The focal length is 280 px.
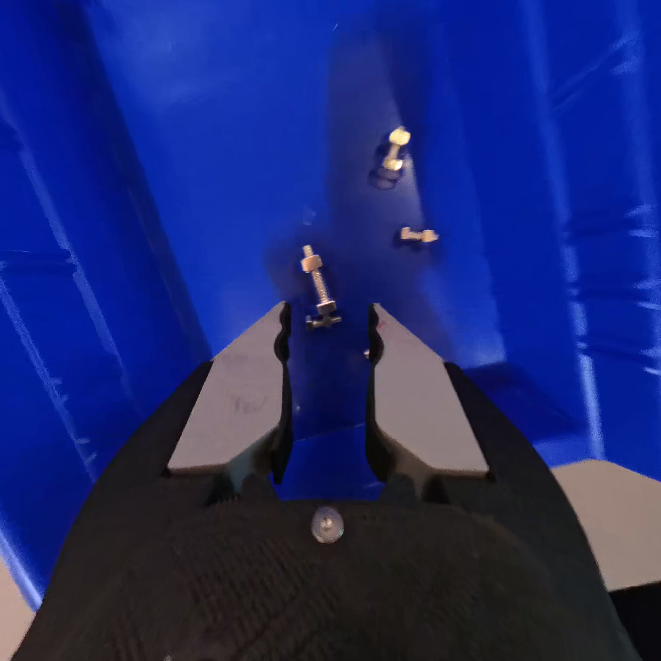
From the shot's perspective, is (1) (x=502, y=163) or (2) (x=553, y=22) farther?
(1) (x=502, y=163)

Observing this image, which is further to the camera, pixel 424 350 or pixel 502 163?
pixel 502 163

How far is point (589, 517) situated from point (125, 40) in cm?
40.3

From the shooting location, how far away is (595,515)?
7.56 inches

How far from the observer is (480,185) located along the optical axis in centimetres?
14.8

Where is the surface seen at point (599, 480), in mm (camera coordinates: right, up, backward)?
(182, -101, -187)

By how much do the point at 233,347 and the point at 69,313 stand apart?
0.068 metres

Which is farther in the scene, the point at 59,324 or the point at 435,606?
the point at 59,324

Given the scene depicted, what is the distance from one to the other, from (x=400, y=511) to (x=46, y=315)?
130mm

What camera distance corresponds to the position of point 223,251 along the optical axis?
0.162 meters

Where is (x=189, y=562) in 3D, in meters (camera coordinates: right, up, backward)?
(-0.023, -0.038, -0.045)

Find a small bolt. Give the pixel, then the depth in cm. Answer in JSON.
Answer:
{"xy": [323, 322], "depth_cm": 16.1}

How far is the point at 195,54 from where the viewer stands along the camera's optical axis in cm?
14.4

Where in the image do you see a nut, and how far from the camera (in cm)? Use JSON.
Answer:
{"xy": [395, 149], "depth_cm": 14.4}

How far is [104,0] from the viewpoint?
0.459ft

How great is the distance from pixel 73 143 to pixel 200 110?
6.2 cm

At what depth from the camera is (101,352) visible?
0.116 meters

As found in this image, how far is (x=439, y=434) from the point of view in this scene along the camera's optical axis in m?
0.070

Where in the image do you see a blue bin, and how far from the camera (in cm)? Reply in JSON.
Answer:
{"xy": [214, 161], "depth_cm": 15.3}

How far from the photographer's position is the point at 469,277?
16.3 cm
